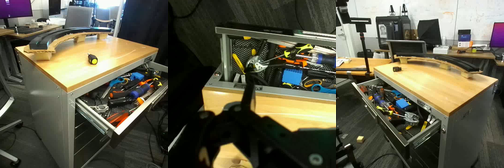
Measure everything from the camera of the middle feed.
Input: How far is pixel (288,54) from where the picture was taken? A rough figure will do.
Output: The camera's distance to pixel (288,54) comes out to 589 mm.
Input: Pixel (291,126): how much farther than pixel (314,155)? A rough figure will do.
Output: Pixel (291,126) sits deeper in the scene than pixel (314,155), by 570 mm.
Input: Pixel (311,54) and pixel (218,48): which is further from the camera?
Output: In this photo, of pixel (311,54) and pixel (218,48), the more distant one is pixel (218,48).
